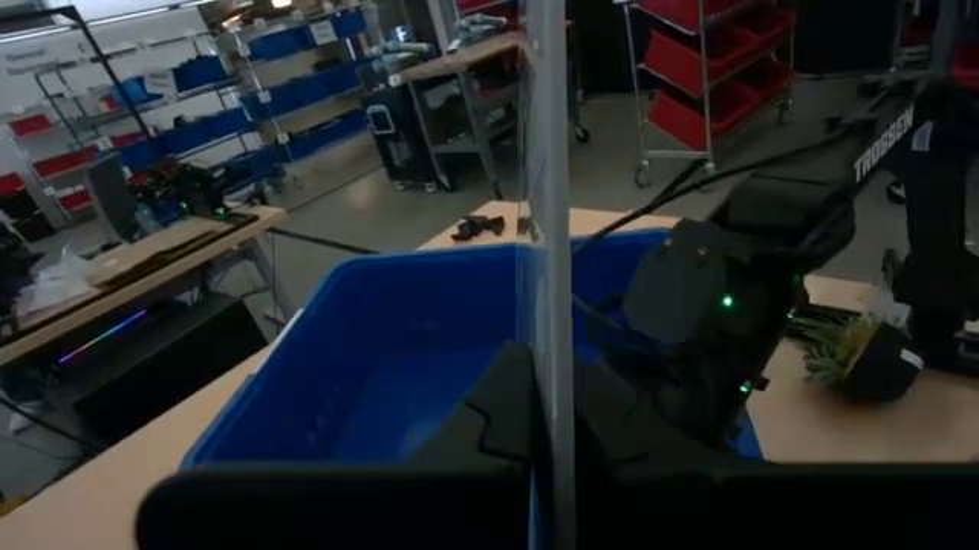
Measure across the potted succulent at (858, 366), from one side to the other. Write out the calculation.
Physical span ~ 10.5 cm
Opposite edges: (857, 318), (859, 401)
Span in pixels = sqrt((859 - 857)**2 + (401 - 318)**2) = 83 px
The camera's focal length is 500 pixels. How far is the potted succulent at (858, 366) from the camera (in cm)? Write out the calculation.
Depth = focal length * physical span / span in pixels = 500 * 10.5 / 83 = 63.3 cm
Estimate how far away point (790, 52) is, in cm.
339.9
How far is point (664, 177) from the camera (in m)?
3.13
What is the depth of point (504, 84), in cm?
379.4
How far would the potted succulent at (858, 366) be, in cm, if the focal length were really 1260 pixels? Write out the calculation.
Depth = focal length * physical span / span in pixels = 1260 * 10.5 / 83 = 159.4 cm
